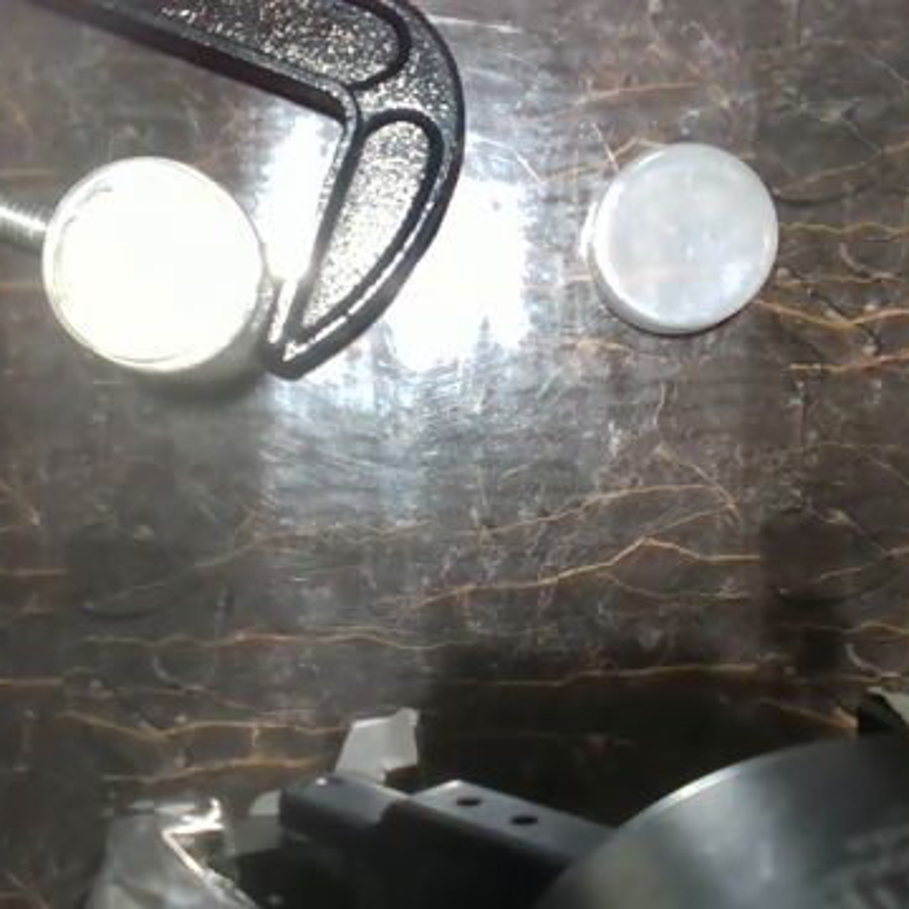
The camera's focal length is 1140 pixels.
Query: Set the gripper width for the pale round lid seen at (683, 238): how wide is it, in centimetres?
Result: roughly 6.6 cm
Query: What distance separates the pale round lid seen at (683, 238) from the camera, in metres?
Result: roughly 0.402 m
